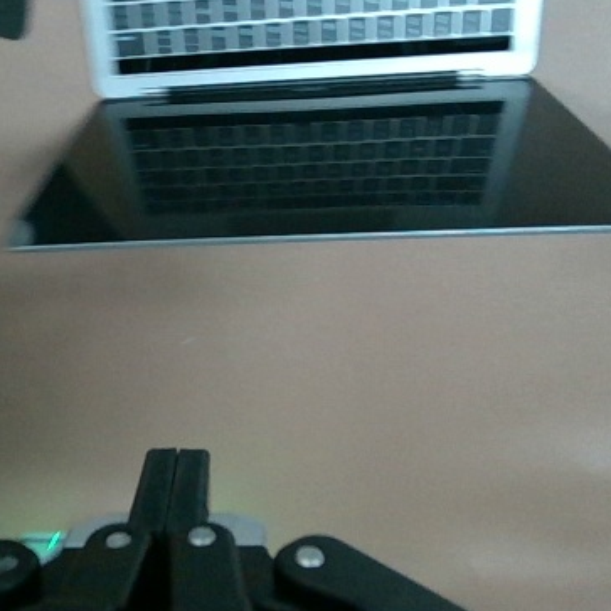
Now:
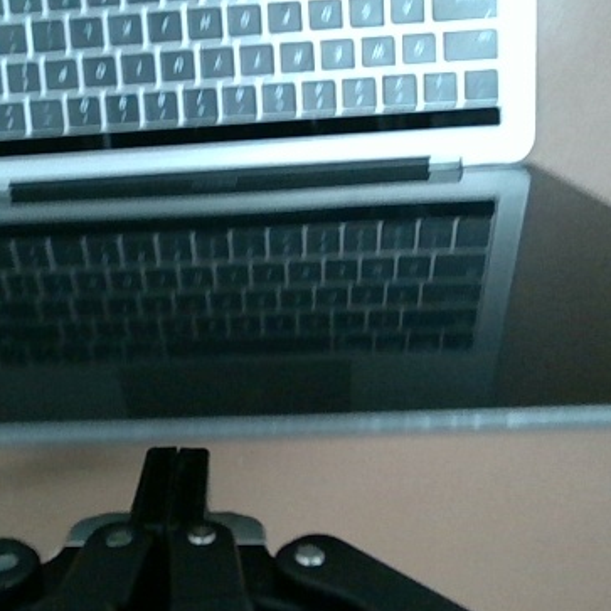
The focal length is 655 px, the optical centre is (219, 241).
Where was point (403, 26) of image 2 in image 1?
out of view
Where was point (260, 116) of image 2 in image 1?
[344, 42]
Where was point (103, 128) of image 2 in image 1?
[233, 50]
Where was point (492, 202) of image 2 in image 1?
[502, 102]
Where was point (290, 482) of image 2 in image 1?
[352, 293]
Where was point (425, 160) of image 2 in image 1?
[455, 73]
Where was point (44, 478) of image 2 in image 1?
[184, 292]
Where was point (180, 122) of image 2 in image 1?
[288, 45]
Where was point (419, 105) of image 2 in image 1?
[459, 34]
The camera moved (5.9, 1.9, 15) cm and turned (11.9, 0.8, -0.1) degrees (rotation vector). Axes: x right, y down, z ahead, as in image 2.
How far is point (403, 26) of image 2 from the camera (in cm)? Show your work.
Same point in image 1: out of view, so can't triangulate
Estimated depth: about 29.9 cm
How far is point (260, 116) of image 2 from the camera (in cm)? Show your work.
Same point in image 1: (344, 42)
Lens distortion: small
Corrected for the turn = (344, 42) rotated by (-11.9, -0.8, 0.1) degrees = (330, 184)
Disparity in x = 330 - 260 = 70 px
Pixels from centre = 330 - 219 = 111 px
Depth = (focal length * move right - pixels from centre * move ahead) / disparity = (655 * 5.9 - 111 * 15) / 70 = (3864.5 - 1665) / 70 = 2199.5 / 70 = 31.4 cm
